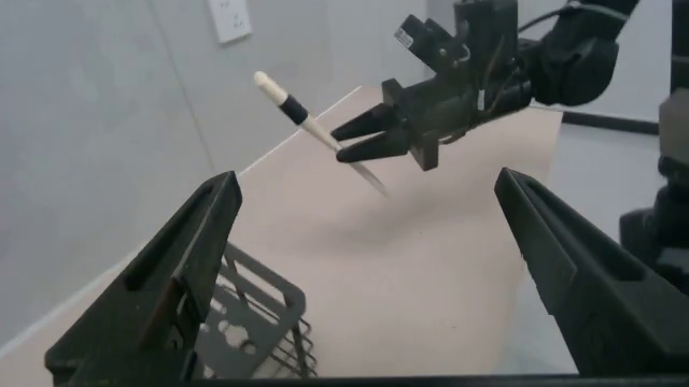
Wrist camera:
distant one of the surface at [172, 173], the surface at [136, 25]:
The surface at [172, 173].
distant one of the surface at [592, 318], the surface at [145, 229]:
The surface at [145, 229].
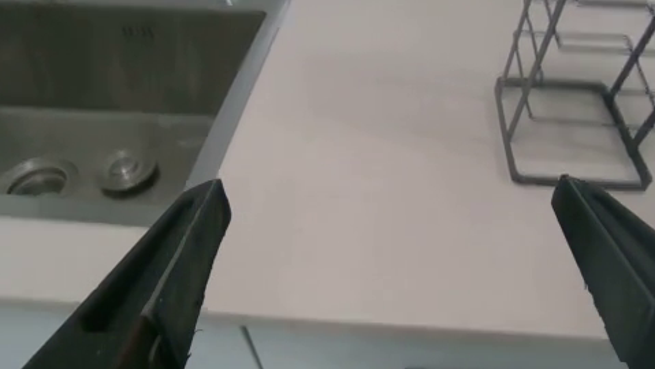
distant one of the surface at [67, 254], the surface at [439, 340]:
The surface at [67, 254].
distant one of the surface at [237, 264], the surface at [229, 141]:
The surface at [229, 141].
